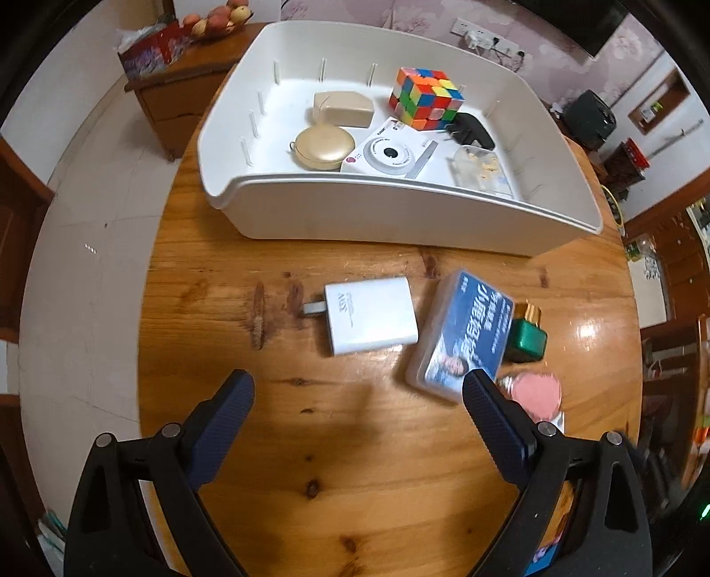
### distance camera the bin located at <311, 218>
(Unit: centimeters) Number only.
15.8

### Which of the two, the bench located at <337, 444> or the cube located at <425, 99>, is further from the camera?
cube

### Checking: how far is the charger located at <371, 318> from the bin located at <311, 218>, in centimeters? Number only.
7.0

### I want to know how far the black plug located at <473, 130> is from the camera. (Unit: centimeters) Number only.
23.2

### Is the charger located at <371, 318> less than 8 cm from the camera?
No

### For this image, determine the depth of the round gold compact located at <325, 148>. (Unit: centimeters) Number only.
20.0

